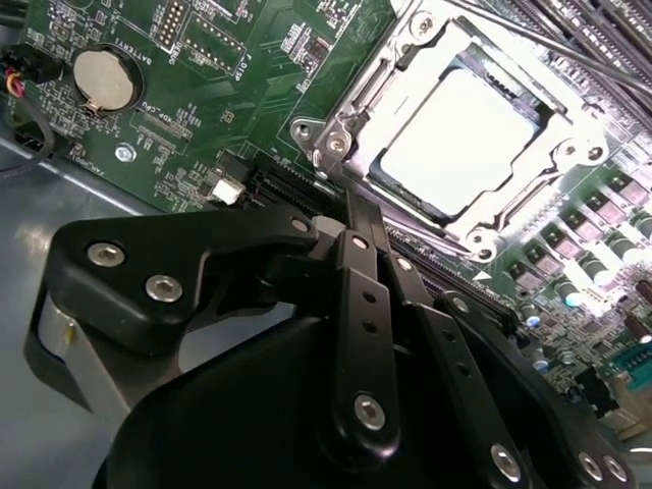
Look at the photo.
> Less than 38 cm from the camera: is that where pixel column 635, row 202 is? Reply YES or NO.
YES
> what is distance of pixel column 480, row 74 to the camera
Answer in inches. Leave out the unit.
5.3
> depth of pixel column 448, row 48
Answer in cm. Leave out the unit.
12.8
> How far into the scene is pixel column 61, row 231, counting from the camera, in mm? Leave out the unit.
75
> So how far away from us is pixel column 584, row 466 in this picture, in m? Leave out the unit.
0.078
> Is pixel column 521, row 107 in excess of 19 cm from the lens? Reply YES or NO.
NO
